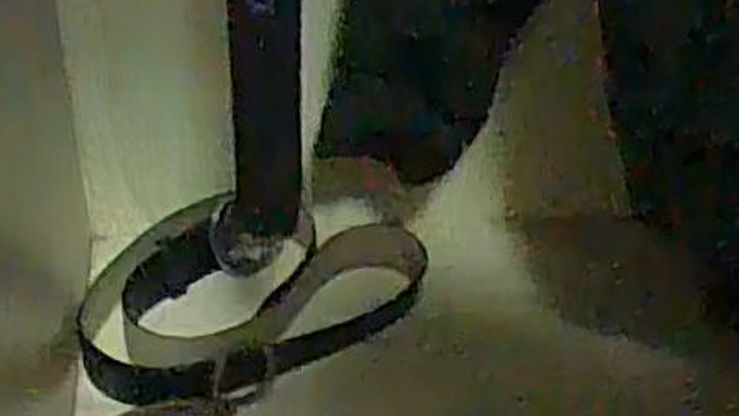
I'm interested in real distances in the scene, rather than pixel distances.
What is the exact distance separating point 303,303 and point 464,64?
0.199 metres

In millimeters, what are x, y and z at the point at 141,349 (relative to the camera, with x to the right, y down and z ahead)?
(-147, 91, 655)

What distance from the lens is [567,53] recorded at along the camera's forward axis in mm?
733

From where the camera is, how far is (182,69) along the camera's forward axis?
26.71 inches

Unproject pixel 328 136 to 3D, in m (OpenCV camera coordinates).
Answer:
(-0.030, -0.049, 0.736)

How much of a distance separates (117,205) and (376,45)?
233 mm

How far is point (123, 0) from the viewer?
607 millimetres

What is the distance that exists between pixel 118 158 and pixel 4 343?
0.177 metres

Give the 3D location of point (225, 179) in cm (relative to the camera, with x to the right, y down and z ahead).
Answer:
(-11.0, -2.2, 78.5)

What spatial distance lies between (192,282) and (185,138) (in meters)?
0.107

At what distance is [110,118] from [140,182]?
0.074 meters

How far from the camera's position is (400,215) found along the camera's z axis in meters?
0.820

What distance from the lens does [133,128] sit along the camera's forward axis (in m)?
0.710

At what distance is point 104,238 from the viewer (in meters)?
0.789

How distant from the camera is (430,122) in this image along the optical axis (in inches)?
29.73

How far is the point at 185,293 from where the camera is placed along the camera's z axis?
75.6 centimetres

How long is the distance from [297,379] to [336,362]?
3.1 centimetres

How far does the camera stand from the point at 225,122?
2.416 feet
